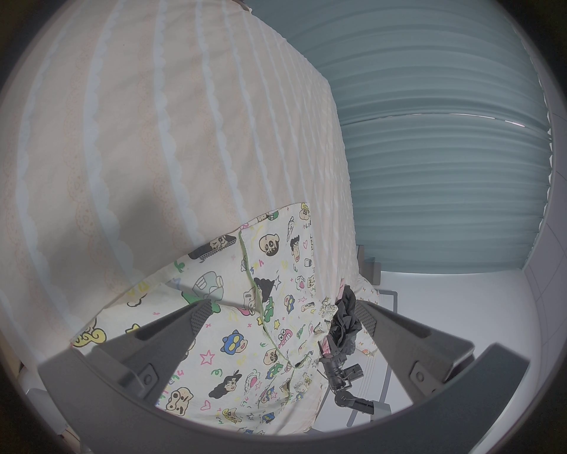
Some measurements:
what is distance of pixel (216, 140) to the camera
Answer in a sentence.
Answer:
Measured from the camera, pixel (216, 140) is 17.8 cm away.
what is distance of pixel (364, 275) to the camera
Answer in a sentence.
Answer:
Measured from the camera, pixel (364, 275) is 162.9 cm away.
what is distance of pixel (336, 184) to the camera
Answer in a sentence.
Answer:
Measured from the camera, pixel (336, 184) is 69.2 cm away.
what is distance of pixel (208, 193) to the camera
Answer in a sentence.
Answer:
Measured from the camera, pixel (208, 193) is 17.2 cm away.
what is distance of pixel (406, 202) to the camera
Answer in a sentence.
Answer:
Measured from the camera, pixel (406, 202) is 113.3 cm away.
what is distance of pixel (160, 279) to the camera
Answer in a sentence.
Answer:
Measured from the camera, pixel (160, 279) is 12.1 cm away.
